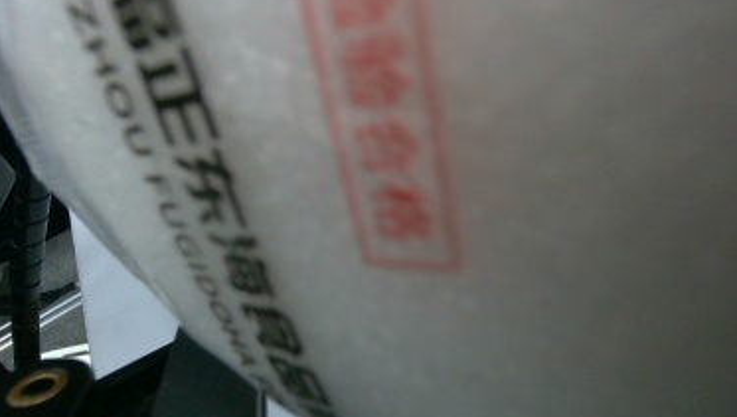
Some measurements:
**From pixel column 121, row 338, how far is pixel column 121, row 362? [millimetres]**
13 millimetres

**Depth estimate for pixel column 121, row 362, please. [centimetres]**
18.7 centimetres

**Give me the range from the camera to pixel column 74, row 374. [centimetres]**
6.9 centimetres

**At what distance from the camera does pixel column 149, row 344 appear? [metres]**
0.190 metres

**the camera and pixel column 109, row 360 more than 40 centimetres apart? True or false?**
False

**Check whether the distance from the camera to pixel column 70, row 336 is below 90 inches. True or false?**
True

